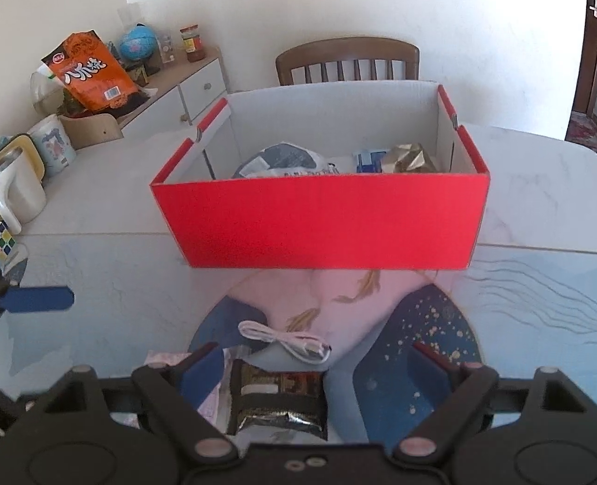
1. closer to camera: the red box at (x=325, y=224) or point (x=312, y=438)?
Point (x=312, y=438).
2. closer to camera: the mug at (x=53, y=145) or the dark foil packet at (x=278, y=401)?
The dark foil packet.
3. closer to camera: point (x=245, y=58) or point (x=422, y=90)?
Point (x=422, y=90).
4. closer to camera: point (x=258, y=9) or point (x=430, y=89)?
Point (x=430, y=89).
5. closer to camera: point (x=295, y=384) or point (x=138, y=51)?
Point (x=295, y=384).
